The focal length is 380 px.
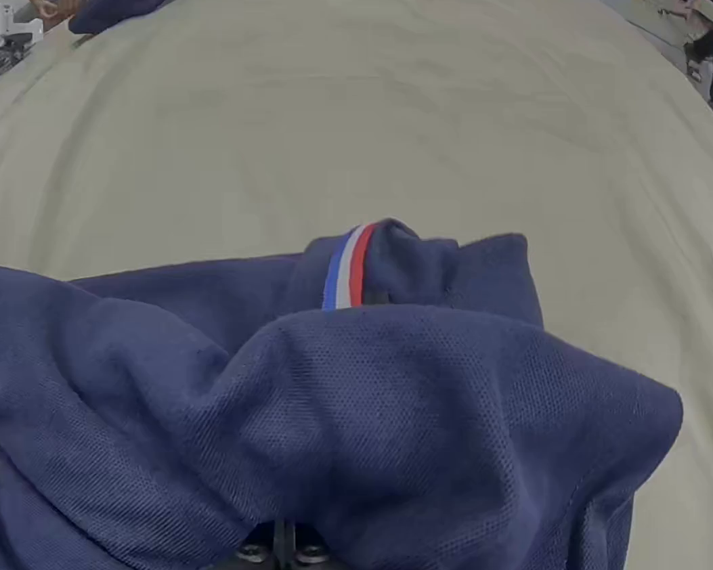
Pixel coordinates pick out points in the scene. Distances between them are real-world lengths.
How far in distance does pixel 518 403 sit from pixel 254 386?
0.068m

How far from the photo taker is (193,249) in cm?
17.1

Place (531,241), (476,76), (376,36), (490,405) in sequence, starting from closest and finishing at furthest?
(490,405), (531,241), (476,76), (376,36)

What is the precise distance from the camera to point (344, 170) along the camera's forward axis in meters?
0.196

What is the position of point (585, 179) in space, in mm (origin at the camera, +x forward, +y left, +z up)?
(196, -131, 65)

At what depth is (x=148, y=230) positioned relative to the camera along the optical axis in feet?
0.593

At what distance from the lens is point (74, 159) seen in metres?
0.235

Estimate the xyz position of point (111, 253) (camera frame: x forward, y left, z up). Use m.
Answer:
(0.174, 0.125, 0.022)

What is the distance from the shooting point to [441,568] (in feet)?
0.236

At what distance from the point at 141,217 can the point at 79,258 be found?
0.137ft

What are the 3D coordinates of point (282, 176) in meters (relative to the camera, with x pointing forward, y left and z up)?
(0.196, 0.036, 0.057)

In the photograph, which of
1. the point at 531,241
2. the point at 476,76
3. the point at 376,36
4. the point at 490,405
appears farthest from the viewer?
the point at 376,36

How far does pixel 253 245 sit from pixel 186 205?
0.172 ft

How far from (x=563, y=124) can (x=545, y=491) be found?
22.8cm

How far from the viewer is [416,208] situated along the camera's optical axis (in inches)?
7.06

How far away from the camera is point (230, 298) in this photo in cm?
14.0

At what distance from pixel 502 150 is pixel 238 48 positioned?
0.251 meters

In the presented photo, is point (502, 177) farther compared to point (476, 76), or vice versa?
point (476, 76)

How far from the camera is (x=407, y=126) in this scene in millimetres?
218

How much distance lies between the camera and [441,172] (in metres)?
0.194

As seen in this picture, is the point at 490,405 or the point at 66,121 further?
the point at 66,121

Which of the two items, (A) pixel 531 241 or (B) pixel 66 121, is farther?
(B) pixel 66 121

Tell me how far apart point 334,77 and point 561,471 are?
0.875ft
